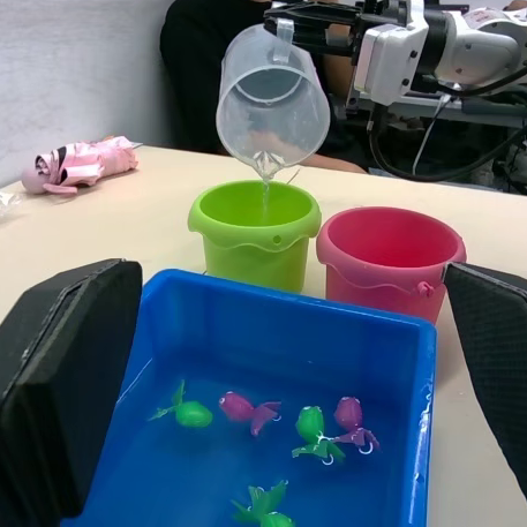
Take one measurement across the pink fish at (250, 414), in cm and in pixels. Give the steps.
Actual size ≈ 3.7 cm
Opposite edges: (221, 408), (275, 420)
Apparent size = √((275 − 221)² + (420 − 408)²) = 55 px
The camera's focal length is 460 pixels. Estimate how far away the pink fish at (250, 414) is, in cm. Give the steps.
Depth = focal length × actual size / apparent size = 460 × 3.7 / 55 = 30.9 cm
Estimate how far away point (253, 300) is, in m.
0.316
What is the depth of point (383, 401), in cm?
30.9
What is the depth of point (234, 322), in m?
0.330
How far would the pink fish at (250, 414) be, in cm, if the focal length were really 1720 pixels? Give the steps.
Depth = focal length × actual size / apparent size = 1720 × 3.7 / 55 = 115.7 cm
